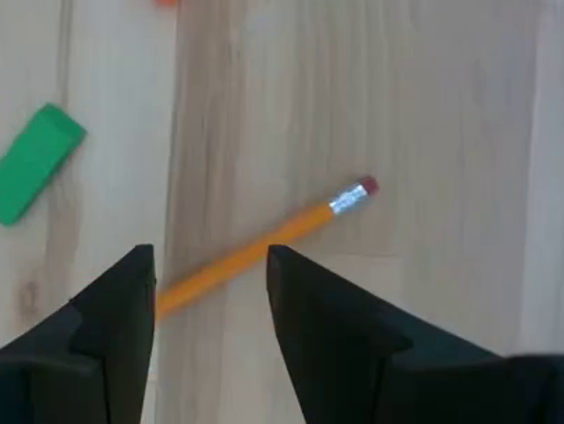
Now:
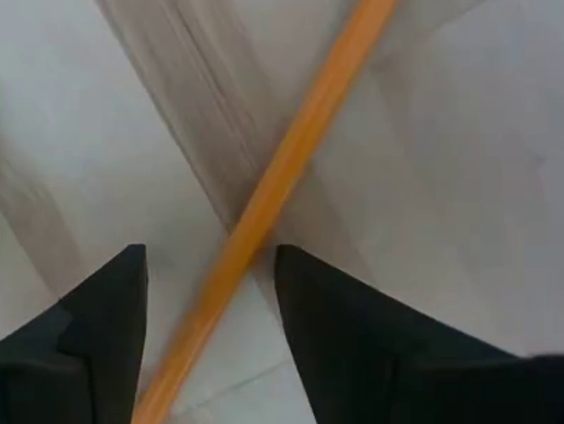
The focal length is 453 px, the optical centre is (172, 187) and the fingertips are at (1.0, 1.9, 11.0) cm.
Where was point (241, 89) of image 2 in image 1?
[214, 212]
